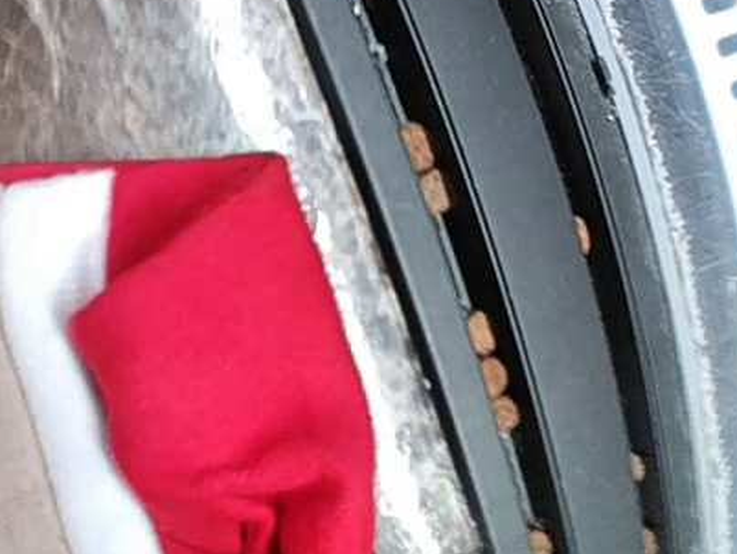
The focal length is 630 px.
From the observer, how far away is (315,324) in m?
0.082

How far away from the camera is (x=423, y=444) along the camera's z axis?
0.356ft

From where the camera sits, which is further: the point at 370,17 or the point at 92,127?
the point at 370,17

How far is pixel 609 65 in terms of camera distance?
0.119 meters

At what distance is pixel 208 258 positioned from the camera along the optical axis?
78 mm

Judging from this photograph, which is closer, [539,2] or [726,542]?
[539,2]

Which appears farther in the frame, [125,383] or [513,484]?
[513,484]

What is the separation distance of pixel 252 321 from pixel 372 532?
3.2 centimetres

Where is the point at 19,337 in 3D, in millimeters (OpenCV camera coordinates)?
(-44, 8, 71)

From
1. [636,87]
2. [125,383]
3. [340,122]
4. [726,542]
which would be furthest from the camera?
[726,542]

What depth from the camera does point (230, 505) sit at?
76 mm

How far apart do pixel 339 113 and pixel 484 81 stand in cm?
2.9

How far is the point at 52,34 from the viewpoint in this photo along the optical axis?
0.081m

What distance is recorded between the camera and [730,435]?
13.7 centimetres

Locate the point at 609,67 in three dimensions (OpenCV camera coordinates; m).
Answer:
(0.050, -0.042, 0.119)

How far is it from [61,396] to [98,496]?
0.047 feet

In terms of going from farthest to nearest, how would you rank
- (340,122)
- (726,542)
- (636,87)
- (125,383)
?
(726,542), (636,87), (340,122), (125,383)

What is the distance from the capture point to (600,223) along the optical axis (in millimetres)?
122

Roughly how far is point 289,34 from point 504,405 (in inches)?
3.11

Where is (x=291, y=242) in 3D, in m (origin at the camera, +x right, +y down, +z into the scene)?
(-0.010, -0.005, 0.083)

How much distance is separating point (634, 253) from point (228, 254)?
87mm

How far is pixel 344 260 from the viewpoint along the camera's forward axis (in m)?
0.101

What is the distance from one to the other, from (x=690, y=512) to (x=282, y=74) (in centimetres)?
13.9
